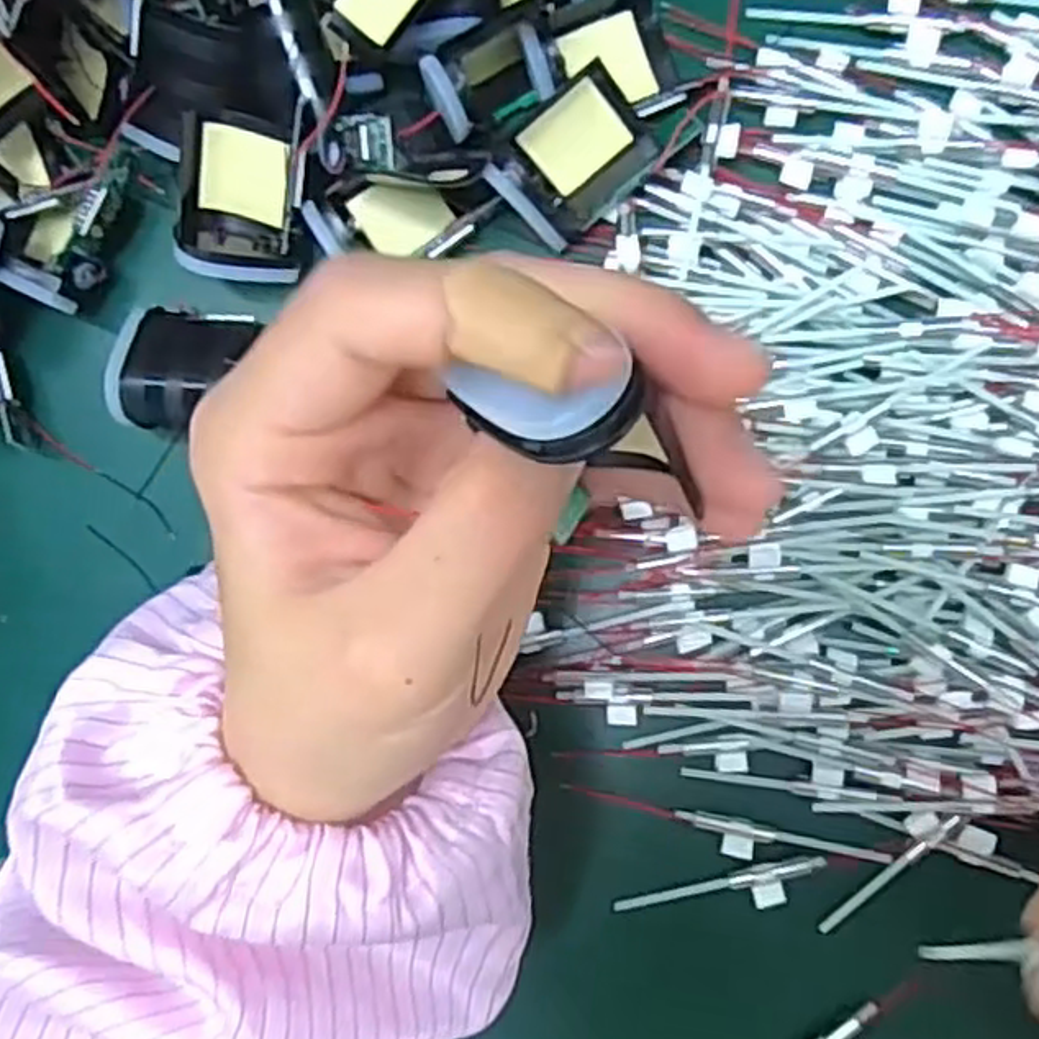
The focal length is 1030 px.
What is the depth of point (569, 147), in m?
0.28
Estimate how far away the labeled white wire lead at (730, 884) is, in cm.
29.1
